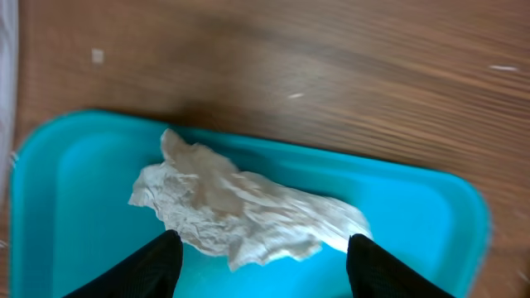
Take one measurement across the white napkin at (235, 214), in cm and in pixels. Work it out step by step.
True size: about 12.2 cm
Edge pixels: (140, 174), (319, 249)
Size in pixels = sqrt((319 - 140)^2 + (249 - 174)^2) = 194 px
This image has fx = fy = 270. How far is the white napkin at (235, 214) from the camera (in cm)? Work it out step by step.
Depth = focal length * true size / size in pixels = 270 * 12.2 / 194 = 17.0 cm
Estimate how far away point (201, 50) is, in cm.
16.3
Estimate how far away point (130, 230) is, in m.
0.181
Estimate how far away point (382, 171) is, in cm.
18.2
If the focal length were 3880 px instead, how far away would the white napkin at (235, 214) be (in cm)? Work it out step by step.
Depth = focal length * true size / size in pixels = 3880 * 12.2 / 194 = 244.0 cm
